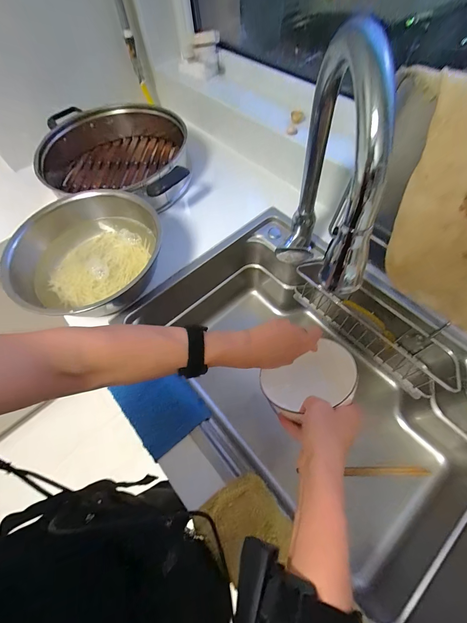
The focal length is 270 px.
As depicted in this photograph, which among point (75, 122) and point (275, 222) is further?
point (75, 122)

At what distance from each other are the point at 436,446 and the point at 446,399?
0.131 metres

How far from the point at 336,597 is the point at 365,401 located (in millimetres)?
587

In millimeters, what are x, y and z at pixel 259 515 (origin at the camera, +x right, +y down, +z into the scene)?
(36, 280, 367)

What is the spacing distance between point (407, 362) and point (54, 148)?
968 millimetres

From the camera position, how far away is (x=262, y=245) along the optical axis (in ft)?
2.044

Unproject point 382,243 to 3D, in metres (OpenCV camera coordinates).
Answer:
(0.246, -0.113, 0.439)

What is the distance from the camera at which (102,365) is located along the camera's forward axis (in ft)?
0.852

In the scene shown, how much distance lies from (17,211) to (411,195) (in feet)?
4.189

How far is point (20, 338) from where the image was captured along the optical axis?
8.95 inches

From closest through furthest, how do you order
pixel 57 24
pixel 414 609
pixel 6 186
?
1. pixel 414 609
2. pixel 57 24
3. pixel 6 186

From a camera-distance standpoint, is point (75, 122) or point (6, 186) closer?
point (75, 122)

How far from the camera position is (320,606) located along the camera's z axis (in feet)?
0.615

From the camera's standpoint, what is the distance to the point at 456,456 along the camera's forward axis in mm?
518

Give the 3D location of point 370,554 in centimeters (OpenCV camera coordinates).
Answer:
(25.6, 45.4, 49.8)

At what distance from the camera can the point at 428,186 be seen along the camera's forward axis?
1.191 feet

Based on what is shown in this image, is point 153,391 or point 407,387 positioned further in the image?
point 407,387

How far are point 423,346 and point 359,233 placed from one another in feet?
1.284

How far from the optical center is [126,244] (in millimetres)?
559

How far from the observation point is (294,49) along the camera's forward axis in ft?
3.563

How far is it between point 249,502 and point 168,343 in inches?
10.19

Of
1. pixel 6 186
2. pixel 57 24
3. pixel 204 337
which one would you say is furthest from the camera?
pixel 6 186

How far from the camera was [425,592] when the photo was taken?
1.281 ft
